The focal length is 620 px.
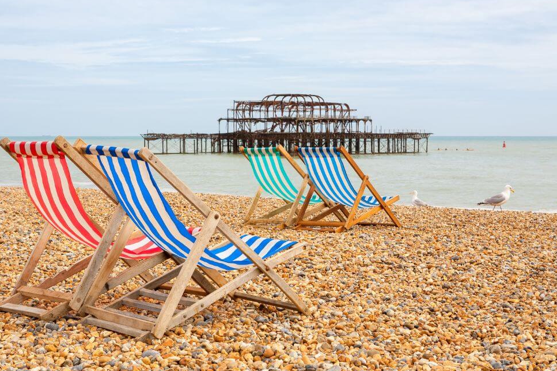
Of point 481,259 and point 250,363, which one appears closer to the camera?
point 250,363

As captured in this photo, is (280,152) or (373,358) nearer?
(373,358)

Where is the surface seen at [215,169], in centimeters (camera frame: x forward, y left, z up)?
(2956, 304, 77)

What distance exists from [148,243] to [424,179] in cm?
2078

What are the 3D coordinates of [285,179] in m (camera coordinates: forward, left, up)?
(6.69, -0.07, 0.06)

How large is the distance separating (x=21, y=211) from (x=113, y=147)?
5211 millimetres

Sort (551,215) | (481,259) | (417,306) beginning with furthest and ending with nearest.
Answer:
(551,215), (481,259), (417,306)

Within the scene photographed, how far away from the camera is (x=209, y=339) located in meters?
2.88

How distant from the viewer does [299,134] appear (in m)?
39.6

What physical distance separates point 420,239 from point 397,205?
4784 millimetres

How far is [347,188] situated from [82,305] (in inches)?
159

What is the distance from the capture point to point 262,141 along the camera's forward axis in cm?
4143

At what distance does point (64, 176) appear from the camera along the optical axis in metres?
3.06

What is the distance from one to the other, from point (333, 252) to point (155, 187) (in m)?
2.49

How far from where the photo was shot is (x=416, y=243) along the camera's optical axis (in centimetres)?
554

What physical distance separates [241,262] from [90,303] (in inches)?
30.6

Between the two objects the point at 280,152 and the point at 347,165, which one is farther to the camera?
the point at 347,165

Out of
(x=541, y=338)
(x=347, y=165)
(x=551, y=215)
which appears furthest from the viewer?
(x=347, y=165)

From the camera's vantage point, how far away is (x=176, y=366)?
2.50 metres

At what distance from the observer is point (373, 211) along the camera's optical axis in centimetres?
666

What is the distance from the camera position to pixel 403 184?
20789 mm

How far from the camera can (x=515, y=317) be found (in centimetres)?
333

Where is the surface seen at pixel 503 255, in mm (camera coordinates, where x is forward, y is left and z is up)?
(5016, -1821, -570)
